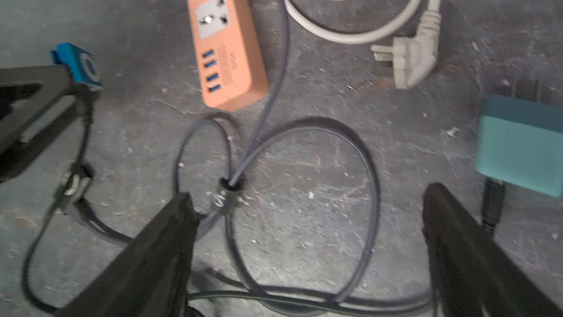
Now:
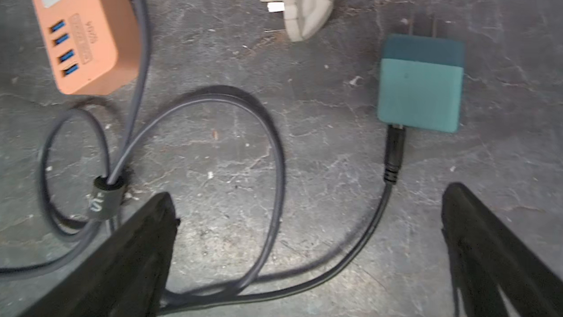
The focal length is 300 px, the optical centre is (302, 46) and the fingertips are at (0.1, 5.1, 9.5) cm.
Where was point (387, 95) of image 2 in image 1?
[487, 151]
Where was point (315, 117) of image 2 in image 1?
[411, 159]
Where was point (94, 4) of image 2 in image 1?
[237, 40]
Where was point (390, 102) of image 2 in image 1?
[490, 158]
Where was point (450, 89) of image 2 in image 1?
[555, 155]
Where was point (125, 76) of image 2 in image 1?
[250, 98]
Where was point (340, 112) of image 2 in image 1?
[436, 159]
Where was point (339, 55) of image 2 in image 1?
[437, 106]
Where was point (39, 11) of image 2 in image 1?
[196, 41]
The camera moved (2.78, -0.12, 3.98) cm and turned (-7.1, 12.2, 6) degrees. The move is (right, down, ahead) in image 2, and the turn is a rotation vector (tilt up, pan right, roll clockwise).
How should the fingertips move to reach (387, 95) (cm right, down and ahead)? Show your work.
In image 1: (487, 151)
Lens distortion: small
Corrected for the turn = (487, 151) rotated by (7.1, -12.2, -6) degrees = (411, 89)
Disparity in x = 411 - 387 = 24 px
Pixels from centre = 411 - 302 = 109 px
Depth = (focal length * move right - pixels from centre * move ahead) / disparity = (300 * 2.78 - 109 * 3.98) / 24 = (834 - 433.82) / 24 = 400.18 / 24 = 16.7 cm
Right of the camera = (x - centre x) * depth / focal length = (387 - 302) * 16.7 / 300 = 4.7 cm
Down from the camera = (y - centre y) * depth / focal length = (95 - 46) * 16.7 / 300 = 2.7 cm
Offset = (right, down, depth) - fingertips = (4.7, 2.7, 16.7) - (0.1, 5.1, 9.5) = (4.6, -2.4, 7.2) cm
If I closed now, would that point be between the fingertips? no
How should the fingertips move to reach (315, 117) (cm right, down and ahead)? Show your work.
In image 1: (411, 159)
Lens distortion: small
Corrected for the turn = (411, 159) rotated by (7.1, -12.2, -6) degrees = (349, 106)
Disparity in x = 349 - 315 = 34 px
Pixels from centre = 349 - 302 = 47 px
Depth = (focal length * move right - pixels from centre * move ahead) / disparity = (300 * 2.78 - 47 * 3.98) / 34 = (834 - 187.06) / 34 = 646.94 / 34 = 19.0 cm
Right of the camera: about 0.8 cm
Down from the camera: about 4.2 cm
Offset = (right, down, depth) - fingertips = (0.8, 4.2, 19.0) - (0.1, 5.1, 9.5) = (0.7, -0.9, 9.5) cm
If I closed now, would that point be between the fingertips? no
